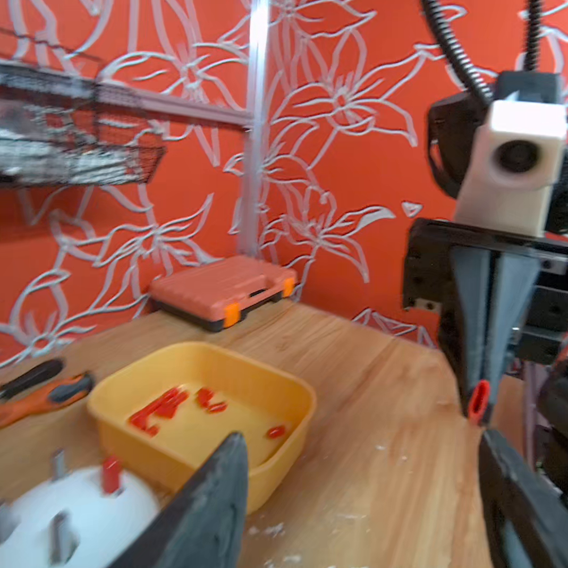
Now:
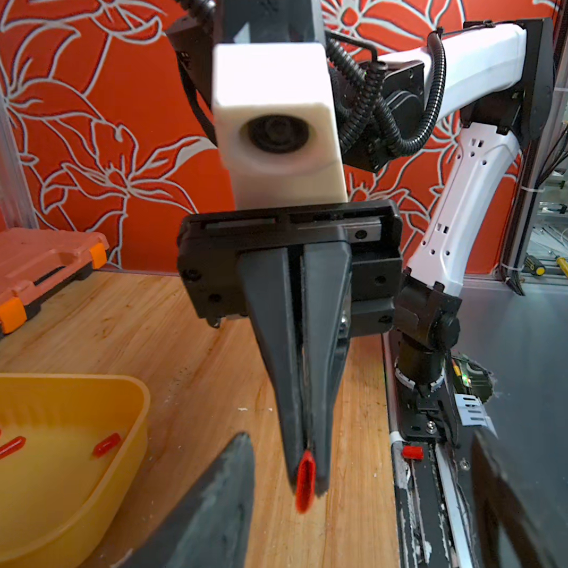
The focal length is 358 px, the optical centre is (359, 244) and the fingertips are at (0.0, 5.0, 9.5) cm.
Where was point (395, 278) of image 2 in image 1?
[566, 326]
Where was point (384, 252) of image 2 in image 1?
[564, 285]
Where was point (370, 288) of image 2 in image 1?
[542, 316]
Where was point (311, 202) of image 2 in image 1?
[510, 230]
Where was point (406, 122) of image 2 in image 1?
out of view
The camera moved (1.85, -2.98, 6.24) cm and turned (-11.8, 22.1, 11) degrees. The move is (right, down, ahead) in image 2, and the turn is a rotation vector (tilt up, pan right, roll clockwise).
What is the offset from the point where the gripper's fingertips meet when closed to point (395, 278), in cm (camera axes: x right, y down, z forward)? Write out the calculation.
Same point in image 1: (566, 326)
Lens distortion: small
Without the rotation = (566, 326) rotated by (11.8, -22.1, -11) degrees = (411, 222)
Disparity in y = 222 − 278 = -56 px
Pixels from centre = 222 − 244 = -22 px
Depth = (focal length × move down − pixels from centre × move ahead) ÷ disparity = (358 × (-2.98) − (-22) × 6.24) ÷ (-56) = (-1066.84 − (-137.28)) ÷ (-56) = -929.56 ÷ (-56) = 16.6 cm
Right of the camera = (x − centre x) × depth ÷ focal length = (395 − 359) × 16.6 ÷ 358 = 1.7 cm
Down from the camera = (y − centre y) × depth ÷ focal length = (278 − 244) × 16.6 ÷ 358 = 1.6 cm
From the fingertips = (right, down, depth) − fingertips = (1.7, 1.6, 16.6) − (0.0, 5.0, 9.5) = (1.7, -3.4, 7.1) cm
Would the fingertips close on that exact spot? no
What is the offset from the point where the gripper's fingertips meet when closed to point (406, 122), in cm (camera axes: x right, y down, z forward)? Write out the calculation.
Same point in image 1: out of view, so can't triangulate
Depth ≈ 25.0 cm
Right of the camera ≈ 3.3 cm
Down from the camera ≈ -8.0 cm
From the fingertips = (right, down, depth) − fingertips = (3.3, -8.0, 25.0) − (0.0, 5.0, 9.5) = (3.3, -13.0, 15.5) cm
Would the fingertips close on that exact spot? no
